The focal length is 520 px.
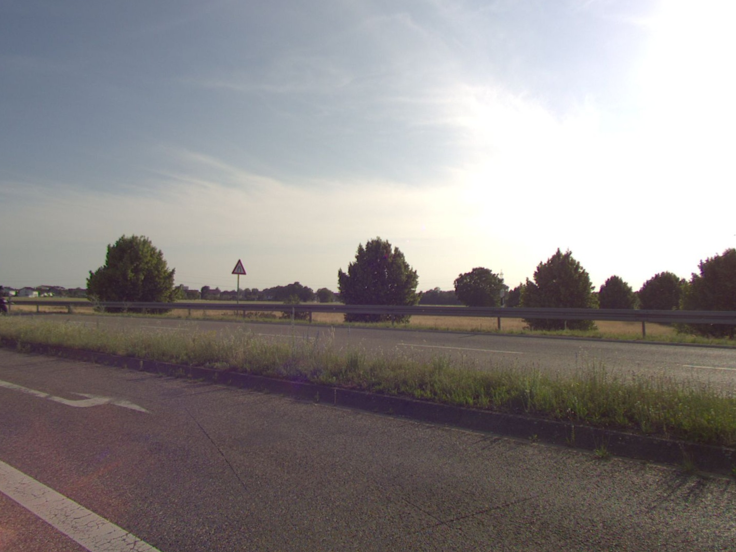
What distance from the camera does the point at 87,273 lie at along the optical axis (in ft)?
115

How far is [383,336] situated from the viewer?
15.3 metres

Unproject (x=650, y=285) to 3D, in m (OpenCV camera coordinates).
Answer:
(42.33, 1.37, 80.66)

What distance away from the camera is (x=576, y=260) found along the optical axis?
33288 mm

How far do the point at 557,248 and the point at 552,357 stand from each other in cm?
2455

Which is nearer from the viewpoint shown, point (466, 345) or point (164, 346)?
point (164, 346)

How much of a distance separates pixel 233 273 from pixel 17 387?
17.1m

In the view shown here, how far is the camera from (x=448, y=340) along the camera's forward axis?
46.3 feet

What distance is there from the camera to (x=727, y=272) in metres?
37.1

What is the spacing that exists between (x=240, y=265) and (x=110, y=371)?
52.1 ft

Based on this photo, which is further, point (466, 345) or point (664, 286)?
point (664, 286)

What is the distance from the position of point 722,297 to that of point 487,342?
3165cm

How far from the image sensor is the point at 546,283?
32615 millimetres

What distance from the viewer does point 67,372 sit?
9205 mm

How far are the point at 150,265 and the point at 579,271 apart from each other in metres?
28.7

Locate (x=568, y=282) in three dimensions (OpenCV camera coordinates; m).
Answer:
(12.14, 0.38, 32.34)

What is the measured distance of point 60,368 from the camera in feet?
31.1

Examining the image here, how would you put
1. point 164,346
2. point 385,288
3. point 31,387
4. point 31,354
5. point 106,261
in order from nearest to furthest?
point 31,387 < point 164,346 < point 31,354 < point 385,288 < point 106,261

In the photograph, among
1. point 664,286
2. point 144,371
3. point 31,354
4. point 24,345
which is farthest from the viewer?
point 664,286

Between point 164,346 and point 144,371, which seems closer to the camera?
point 144,371

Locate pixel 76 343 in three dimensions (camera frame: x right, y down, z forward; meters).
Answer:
(-6.77, 1.53, 11.63)

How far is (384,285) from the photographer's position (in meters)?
30.7

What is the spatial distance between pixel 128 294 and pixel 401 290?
1853 centimetres
